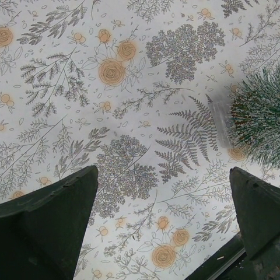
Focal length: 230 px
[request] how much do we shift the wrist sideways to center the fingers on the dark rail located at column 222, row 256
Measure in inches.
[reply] 3.9 in right
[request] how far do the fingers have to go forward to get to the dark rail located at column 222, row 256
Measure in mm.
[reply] 20 mm
